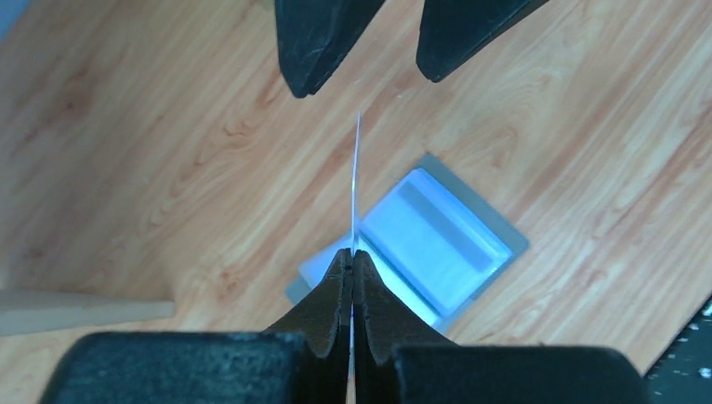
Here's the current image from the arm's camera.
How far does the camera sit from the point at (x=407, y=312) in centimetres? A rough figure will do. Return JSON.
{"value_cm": 9}
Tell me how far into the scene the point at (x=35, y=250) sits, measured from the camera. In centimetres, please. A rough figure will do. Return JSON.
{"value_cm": 40}
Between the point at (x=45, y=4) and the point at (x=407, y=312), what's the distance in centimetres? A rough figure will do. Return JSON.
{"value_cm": 59}
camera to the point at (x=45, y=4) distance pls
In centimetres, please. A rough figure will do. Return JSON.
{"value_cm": 47}
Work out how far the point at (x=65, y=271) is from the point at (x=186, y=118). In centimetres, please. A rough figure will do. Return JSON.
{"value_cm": 19}
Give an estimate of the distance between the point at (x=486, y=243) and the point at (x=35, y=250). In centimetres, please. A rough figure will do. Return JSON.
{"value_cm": 43}
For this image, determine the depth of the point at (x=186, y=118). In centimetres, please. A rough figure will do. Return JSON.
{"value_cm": 39}
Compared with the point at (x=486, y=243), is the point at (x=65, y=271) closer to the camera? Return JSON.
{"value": false}
